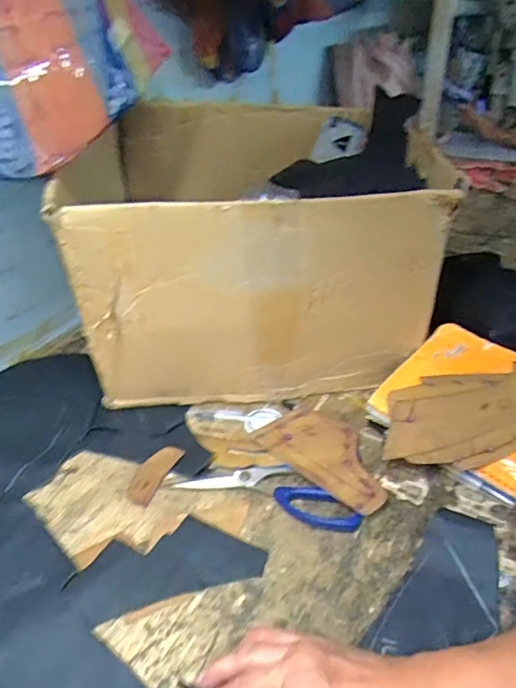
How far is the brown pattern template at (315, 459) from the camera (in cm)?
48.5
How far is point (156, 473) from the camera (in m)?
0.49
